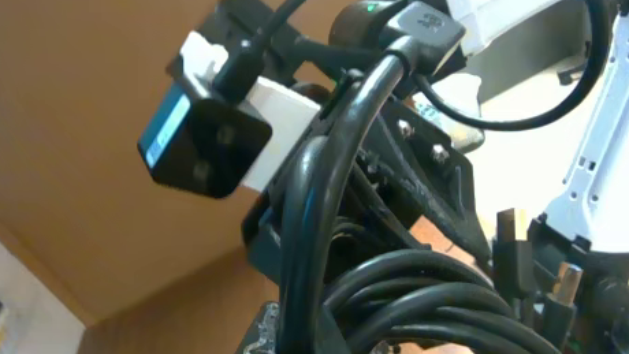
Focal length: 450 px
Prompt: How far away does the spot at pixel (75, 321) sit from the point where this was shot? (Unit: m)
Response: about 0.940m

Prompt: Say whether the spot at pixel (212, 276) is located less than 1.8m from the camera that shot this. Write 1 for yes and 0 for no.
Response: 1

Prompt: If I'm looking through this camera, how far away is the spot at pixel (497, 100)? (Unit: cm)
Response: about 286.1cm

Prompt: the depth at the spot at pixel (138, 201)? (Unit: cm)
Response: about 88.7cm

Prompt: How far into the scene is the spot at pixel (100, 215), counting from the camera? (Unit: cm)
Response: about 88.0cm

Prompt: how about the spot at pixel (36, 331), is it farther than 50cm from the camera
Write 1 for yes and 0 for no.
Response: 1

